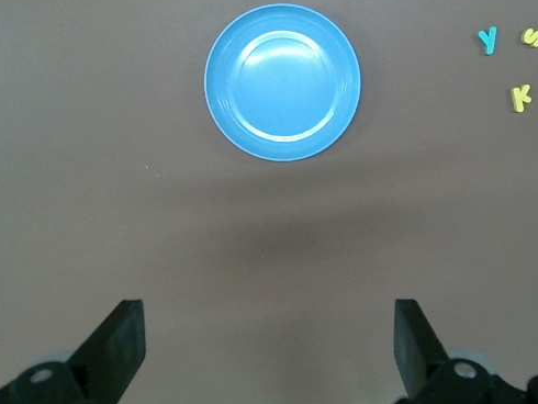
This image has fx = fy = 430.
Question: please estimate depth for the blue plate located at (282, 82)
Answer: About 55.3 centimeters.

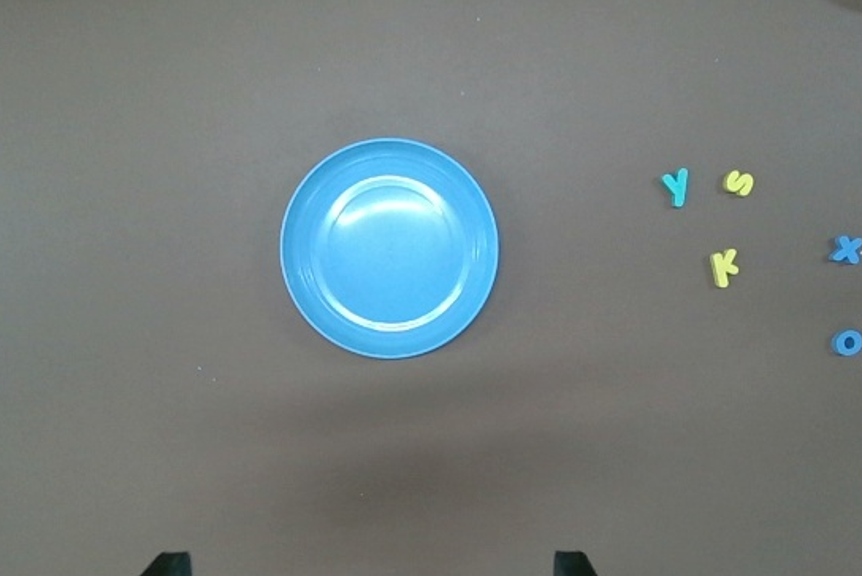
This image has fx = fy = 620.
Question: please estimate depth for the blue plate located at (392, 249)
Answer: About 57.0 centimeters.

